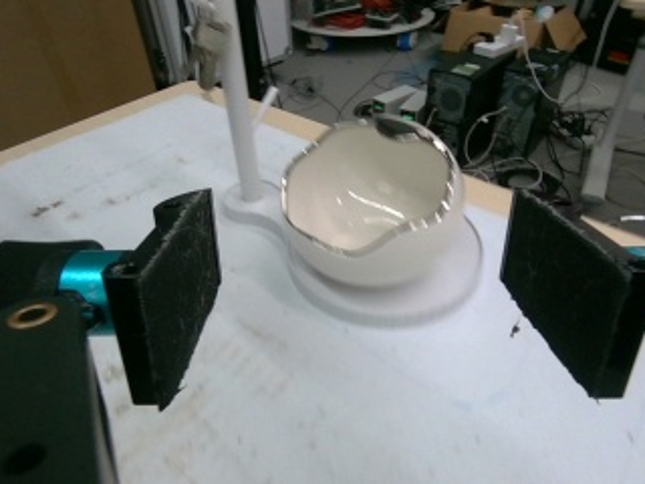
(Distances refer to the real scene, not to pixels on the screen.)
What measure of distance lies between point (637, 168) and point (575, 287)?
6.317 ft

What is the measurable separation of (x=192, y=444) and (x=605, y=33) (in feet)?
9.35

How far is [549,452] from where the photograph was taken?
0.820 ft

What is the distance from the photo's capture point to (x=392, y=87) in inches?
90.79

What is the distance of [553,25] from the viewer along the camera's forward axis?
216.7 cm

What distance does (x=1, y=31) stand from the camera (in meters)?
1.53

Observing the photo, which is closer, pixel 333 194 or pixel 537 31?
pixel 333 194

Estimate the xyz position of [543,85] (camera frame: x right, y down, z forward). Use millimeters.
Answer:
(781, -553, 1533)

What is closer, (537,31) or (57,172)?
(57,172)

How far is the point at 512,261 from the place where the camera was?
0.11 m

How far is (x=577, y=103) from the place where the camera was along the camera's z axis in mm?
2015

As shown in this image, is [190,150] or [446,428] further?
[190,150]

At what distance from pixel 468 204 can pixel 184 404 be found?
31.4 cm

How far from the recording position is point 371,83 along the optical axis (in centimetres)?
235.4

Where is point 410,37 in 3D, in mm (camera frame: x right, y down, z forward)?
(550, -1280, 2723)

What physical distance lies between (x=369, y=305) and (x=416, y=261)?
2.12 inches

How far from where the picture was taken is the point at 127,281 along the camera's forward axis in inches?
2.82

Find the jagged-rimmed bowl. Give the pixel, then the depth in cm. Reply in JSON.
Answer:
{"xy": [369, 206], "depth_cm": 37.1}
